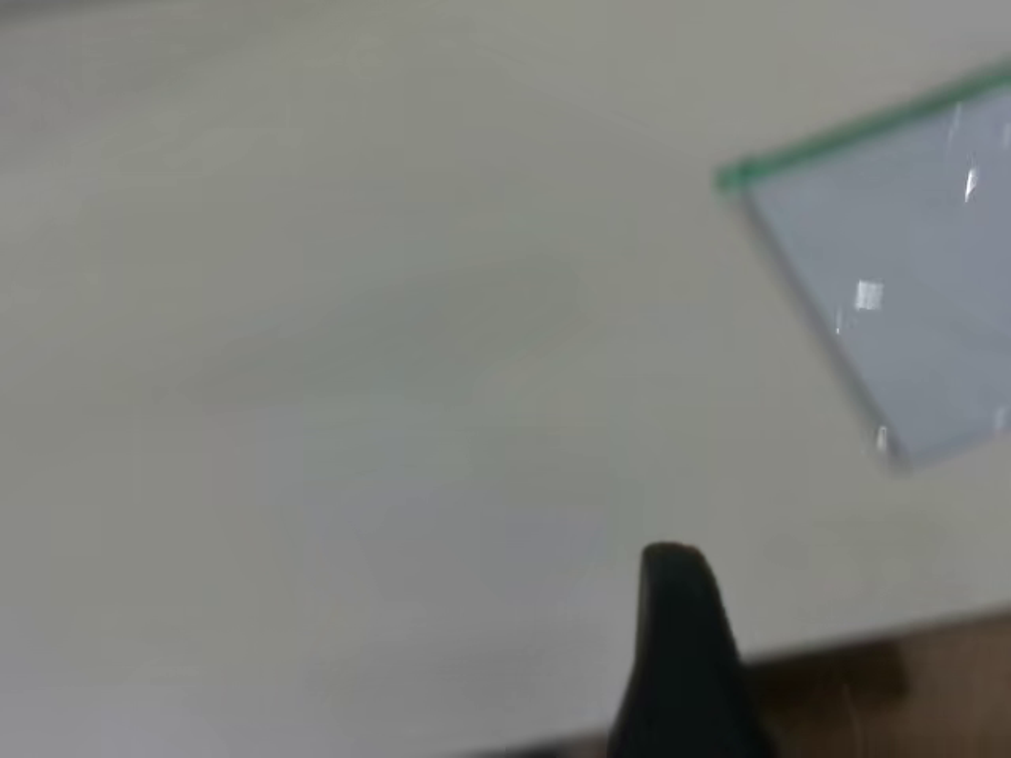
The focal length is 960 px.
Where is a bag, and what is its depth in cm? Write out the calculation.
Location: (917, 302)
Edge pixels: (862, 120), (982, 441)
Apparent size = sqrt((982 - 862)^2 + (441 - 120)^2) = 343 px
Actual size ≈ 23.7 cm
Depth = focal length * actual size / apparent size = 960 * 23.7 / 343 = 66.3 cm
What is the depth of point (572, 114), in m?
0.683
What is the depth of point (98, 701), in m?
0.546
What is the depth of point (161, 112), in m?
0.688
